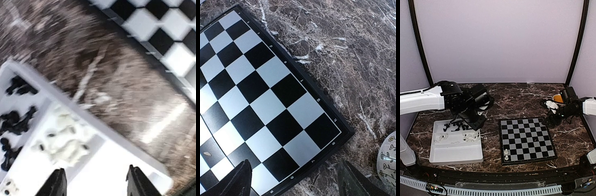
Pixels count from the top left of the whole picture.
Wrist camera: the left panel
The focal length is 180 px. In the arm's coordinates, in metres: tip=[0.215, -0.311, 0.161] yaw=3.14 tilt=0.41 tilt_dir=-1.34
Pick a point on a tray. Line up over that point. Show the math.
Tray: at (102, 174)
Going straight down, the gripper lands at: (107, 117)
Error right in the picture ≈ -0.009 m
Error up in the picture ≈ -0.090 m
Picture right, in the arm's axes = (cos(yaw), sin(yaw)) = (cos(3.14), sin(3.14)) = (-1.000, 0.002)
Picture up, in the arm's axes = (-sin(yaw), cos(yaw)) = (-0.002, -1.000)
Move = error right * picture right + error up * picture up = -0.009 * (-1.000, 0.002) + (-0.090) * (-0.002, -1.000) = (0.009, 0.090) m
New position = tip + move = (0.215, -0.311) + (0.009, 0.090) = (0.224, -0.221) m
Distance to move = sqrt(0.009^2 + 0.090^2) = 0.090 m
Lined up before moving (within 0.02 m)? 0.090 >= 0.02, so no
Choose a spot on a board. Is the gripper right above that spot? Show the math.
Board: at (193, 19)
Going straight down, the gripper lands at: (107, 117)
Error right in the picture ≈ 0.117 m
Error up in the picture ≈ 0.126 m
Picture right, in the arm's axes = (cos(yaw), sin(yaw)) = (cos(3.14), sin(3.14)) = (-1.000, 0.002)
Picture up, in the arm's axes = (-sin(yaw), cos(yaw)) = (-0.002, -1.000)
Move = error right * picture right + error up * picture up = 0.117 * (-1.000, 0.002) + 0.126 * (-0.002, -1.000) = (-0.117, -0.126) m
New position = tip + move = (0.215, -0.311) + (-0.117, -0.126) = (0.098, -0.437) m
Distance to move = sqrt((-0.117)^2 + (-0.126)^2) = 0.172 m
Lined up (within 0.02 m)? 0.172 >= 0.02, so no
